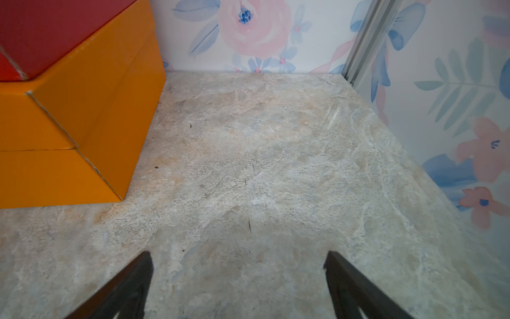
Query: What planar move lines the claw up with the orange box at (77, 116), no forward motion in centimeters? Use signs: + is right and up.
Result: -12.0, 5.6
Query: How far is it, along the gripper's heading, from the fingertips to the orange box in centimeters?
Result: 6.4
